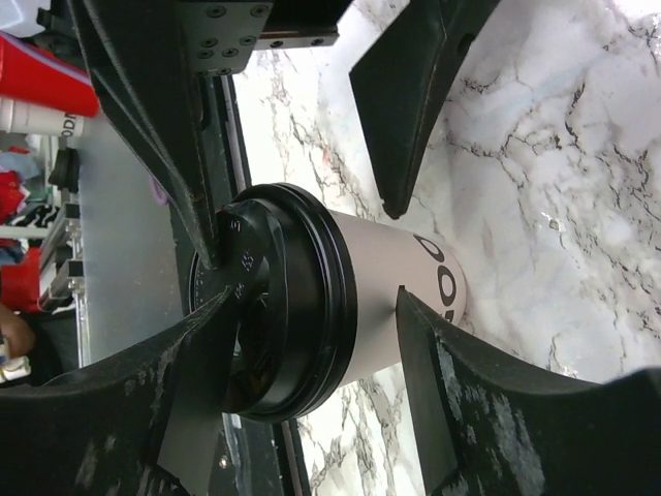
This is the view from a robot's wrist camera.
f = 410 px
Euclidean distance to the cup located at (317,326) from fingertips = 24 mm
